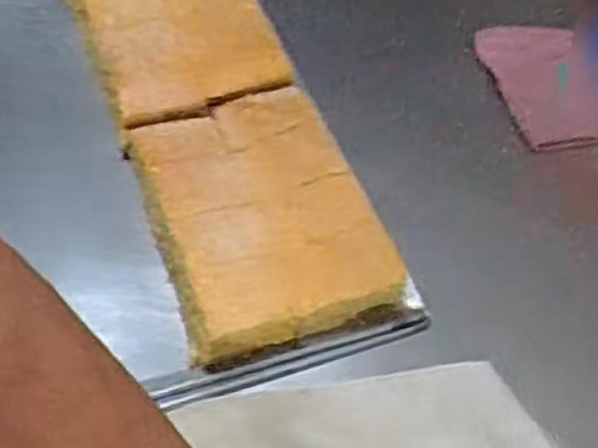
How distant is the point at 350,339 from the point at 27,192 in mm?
301

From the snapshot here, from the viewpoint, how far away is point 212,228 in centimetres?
60.4

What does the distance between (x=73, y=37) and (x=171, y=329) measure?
0.293m

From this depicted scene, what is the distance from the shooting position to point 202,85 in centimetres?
72.1

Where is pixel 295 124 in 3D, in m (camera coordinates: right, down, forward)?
(-0.003, -0.081, 0.689)

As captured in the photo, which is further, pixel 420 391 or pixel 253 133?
pixel 253 133

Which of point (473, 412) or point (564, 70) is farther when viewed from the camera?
point (564, 70)

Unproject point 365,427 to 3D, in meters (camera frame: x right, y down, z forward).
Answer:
(0.046, 0.140, 0.577)

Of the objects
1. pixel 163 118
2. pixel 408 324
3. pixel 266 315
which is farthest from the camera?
pixel 163 118

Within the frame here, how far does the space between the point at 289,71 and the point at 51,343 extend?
1.575 ft

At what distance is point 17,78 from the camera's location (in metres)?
0.743

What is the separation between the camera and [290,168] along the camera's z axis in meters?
0.654

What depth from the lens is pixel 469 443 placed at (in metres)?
0.577

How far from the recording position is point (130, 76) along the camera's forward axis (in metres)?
0.712

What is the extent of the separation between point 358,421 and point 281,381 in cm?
6.4

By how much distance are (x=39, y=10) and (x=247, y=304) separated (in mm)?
383

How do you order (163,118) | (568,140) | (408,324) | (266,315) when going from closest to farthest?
(266,315) → (408,324) → (163,118) → (568,140)

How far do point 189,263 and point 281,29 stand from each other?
0.277m

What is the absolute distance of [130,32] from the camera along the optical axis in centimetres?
72.4

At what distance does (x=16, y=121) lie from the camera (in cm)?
73.1

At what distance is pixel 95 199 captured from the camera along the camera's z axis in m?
0.685

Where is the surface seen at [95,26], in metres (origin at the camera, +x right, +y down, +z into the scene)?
(-0.180, -0.175, 0.733)
